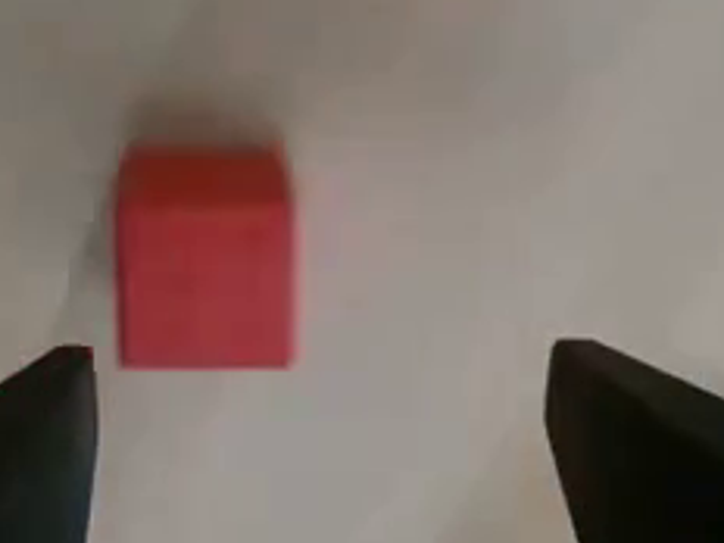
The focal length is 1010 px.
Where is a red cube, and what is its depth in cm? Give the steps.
Location: (204, 257)
Edge pixels: (117, 257), (298, 257)
Apparent size = 298 - 117 = 181 px
Actual size ≈ 2.9 cm
Distance = focal length * actual size / apparent size = 1010 * 2.9 / 181 = 16.2 cm
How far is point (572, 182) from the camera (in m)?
0.19
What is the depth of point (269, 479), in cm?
21.3
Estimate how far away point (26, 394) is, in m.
0.09
